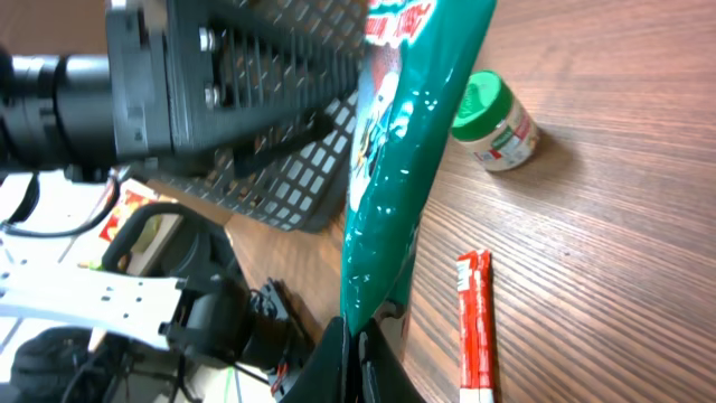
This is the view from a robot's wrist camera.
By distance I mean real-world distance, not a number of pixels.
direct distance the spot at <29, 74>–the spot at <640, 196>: 15.0 inches
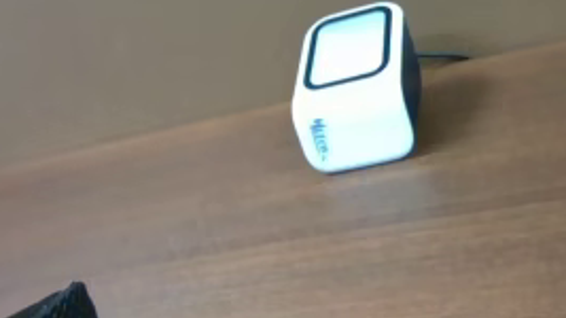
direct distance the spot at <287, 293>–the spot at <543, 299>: 6.4 inches
